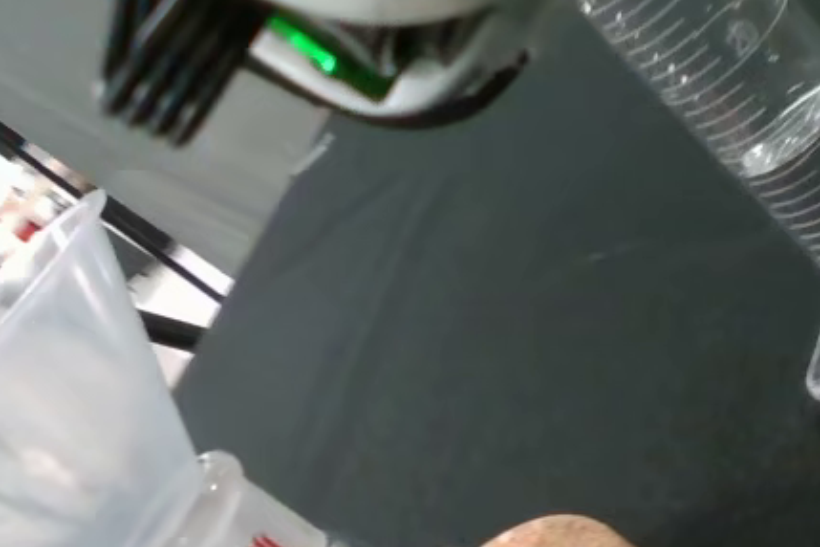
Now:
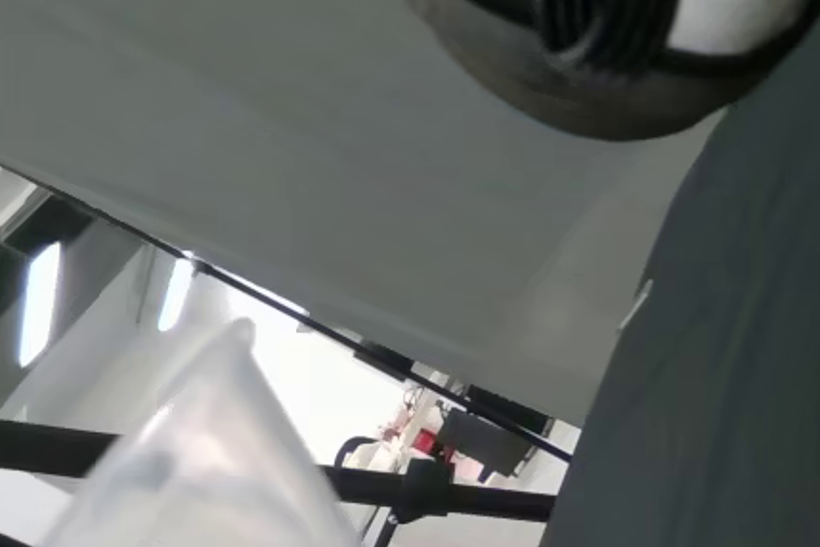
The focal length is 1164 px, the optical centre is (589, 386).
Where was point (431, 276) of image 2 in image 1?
[75, 61]
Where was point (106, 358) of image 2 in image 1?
out of view
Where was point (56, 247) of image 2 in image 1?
out of view
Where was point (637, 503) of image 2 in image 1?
[293, 350]
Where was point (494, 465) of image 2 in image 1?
hidden
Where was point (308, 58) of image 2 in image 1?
out of view
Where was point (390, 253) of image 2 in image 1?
[32, 26]
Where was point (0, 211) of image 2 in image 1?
out of view
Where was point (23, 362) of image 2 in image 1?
out of view
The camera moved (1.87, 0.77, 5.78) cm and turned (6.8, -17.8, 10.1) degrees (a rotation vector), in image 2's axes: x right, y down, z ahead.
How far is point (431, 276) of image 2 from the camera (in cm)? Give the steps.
Same point in image 1: (75, 61)
Lens distortion: small
Without the rotation = (75, 61) rotated by (-6.8, 17.8, -10.1) degrees = (440, 281)
Parallax in x = 440 - 431 = 9 px, too small to triangulate
Depth ≈ 200.5 cm
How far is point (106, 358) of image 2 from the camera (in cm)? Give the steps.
Same point in image 1: out of view, so can't triangulate
Depth ≈ 565.4 cm
